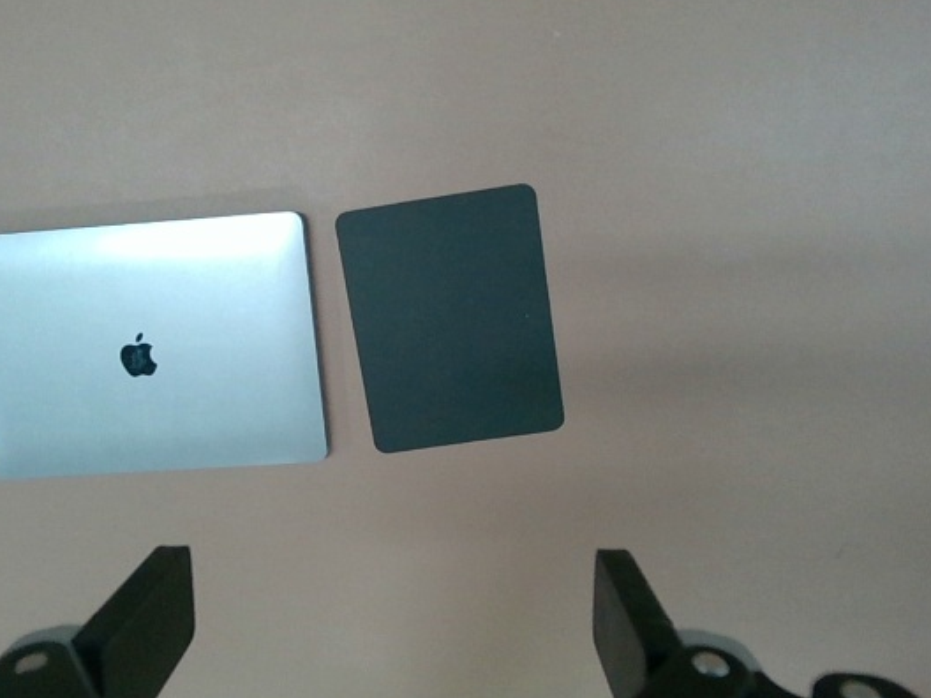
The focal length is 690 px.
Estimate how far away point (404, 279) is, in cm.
56.2
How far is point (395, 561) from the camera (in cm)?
61.1
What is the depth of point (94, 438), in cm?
59.1
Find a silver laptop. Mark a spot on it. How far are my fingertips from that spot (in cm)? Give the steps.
Where the fingertips would meet: pixel (392, 584), depth ≈ 16.4 cm
Silver laptop: pixel (126, 346), depth ≈ 57.3 cm
Ahead = object depth − fingertip depth = 57.3 − 16.4 = 40.9 cm
Right of the fingertips ≈ -25.0 cm
Down from the fingertips ≈ -4.6 cm
Total distance = √(ahead² + right² + down²) = √(40.9² + (-25.0)² + (-4.6)²) = 48.2 cm
